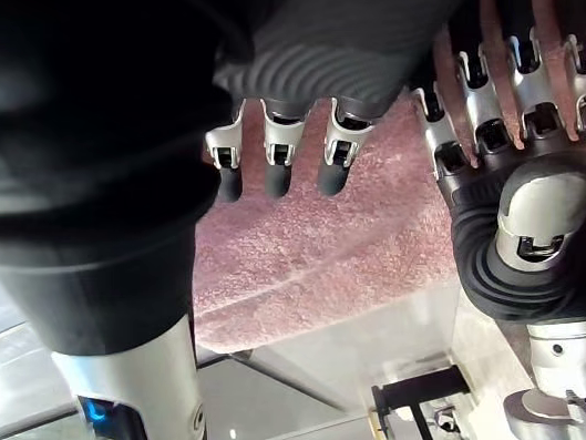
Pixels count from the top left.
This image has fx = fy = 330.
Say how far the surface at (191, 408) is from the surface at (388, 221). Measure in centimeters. 21.0
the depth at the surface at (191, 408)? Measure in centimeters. 9.2
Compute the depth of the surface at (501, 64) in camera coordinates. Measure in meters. 0.194
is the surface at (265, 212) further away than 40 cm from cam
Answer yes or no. No.
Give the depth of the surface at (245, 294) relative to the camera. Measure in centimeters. 28.2
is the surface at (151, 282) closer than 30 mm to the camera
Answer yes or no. No.
